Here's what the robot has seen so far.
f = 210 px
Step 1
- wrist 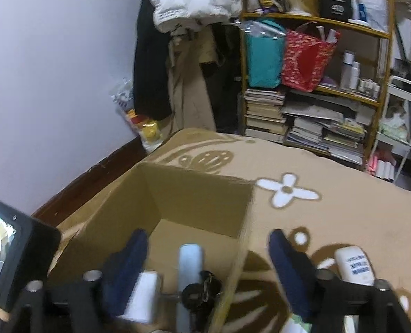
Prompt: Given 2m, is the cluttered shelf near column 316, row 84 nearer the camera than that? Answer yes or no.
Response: yes

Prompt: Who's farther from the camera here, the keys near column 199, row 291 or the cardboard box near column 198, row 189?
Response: the cardboard box

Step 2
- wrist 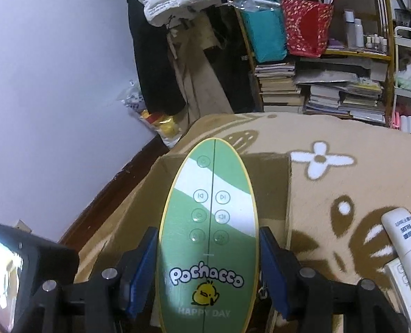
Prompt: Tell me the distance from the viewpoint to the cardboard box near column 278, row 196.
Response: 0.221m

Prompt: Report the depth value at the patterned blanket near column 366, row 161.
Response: 0.271m

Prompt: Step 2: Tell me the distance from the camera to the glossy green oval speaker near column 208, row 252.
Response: 0.103m

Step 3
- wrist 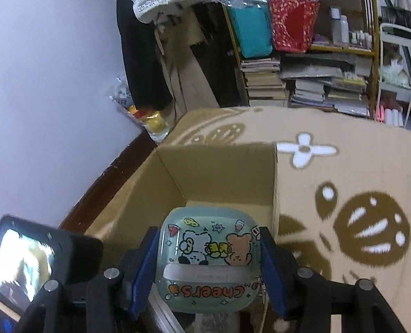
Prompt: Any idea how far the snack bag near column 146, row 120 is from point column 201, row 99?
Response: 0.309m

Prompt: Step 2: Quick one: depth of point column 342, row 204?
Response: 0.236m

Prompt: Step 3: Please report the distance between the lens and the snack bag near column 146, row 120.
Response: 1.105m

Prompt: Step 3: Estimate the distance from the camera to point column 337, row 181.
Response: 0.271m

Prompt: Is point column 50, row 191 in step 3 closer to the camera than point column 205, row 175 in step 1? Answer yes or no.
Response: no

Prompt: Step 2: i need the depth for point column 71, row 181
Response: 0.946m

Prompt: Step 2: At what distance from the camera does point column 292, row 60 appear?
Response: 0.850m

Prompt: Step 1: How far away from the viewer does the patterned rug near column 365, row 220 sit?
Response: 0.273m

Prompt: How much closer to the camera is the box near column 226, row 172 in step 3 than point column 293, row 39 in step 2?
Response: 0.464m

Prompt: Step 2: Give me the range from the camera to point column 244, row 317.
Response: 0.086m

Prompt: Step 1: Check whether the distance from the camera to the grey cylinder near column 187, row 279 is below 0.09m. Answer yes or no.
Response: no

